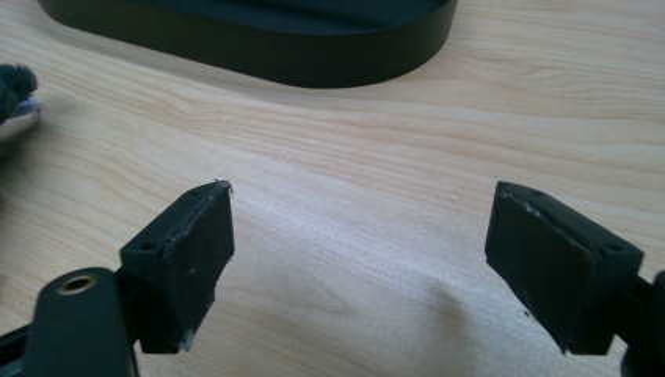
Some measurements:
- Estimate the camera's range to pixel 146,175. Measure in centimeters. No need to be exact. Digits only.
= 14
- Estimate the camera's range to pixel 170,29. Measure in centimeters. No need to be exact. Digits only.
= 18
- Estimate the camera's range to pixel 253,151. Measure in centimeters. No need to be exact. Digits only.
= 15
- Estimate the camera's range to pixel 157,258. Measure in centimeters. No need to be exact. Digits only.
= 6
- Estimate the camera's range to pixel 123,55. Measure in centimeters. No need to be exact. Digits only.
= 20
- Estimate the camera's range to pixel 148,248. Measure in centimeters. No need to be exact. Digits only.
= 7
